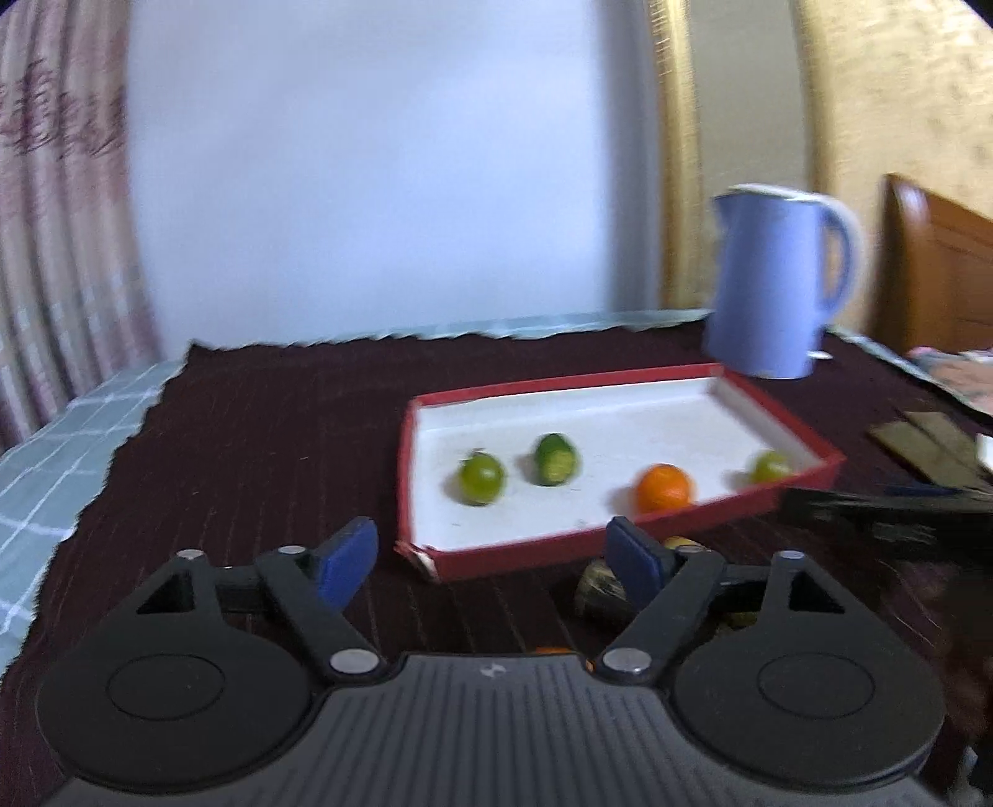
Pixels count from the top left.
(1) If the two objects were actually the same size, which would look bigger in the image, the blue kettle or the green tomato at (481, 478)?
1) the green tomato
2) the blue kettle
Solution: 1)
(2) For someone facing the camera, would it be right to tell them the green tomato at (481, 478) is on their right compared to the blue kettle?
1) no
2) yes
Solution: 2)
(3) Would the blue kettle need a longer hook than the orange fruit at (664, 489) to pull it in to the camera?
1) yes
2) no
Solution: 1)
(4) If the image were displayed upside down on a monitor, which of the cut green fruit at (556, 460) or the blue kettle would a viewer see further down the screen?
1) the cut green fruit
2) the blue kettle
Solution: 2)
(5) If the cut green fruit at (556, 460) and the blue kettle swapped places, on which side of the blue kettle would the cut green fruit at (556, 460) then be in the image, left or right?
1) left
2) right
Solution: 2)
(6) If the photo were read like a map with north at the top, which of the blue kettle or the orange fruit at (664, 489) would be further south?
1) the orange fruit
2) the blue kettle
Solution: 1)
